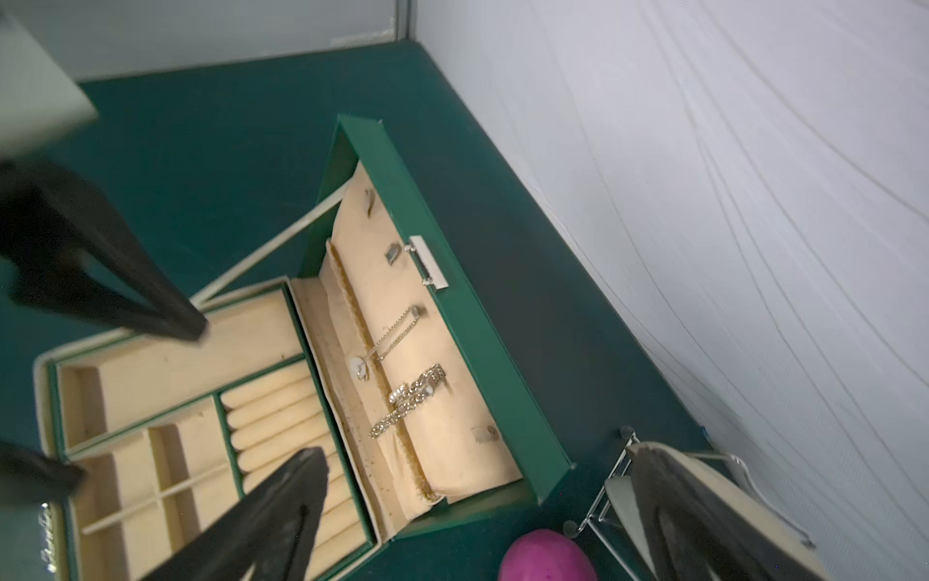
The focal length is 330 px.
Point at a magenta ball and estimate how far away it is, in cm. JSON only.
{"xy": [543, 558], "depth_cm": 26.8}
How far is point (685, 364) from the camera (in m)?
0.415
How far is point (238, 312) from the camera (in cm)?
29.5
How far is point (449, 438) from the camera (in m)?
0.208
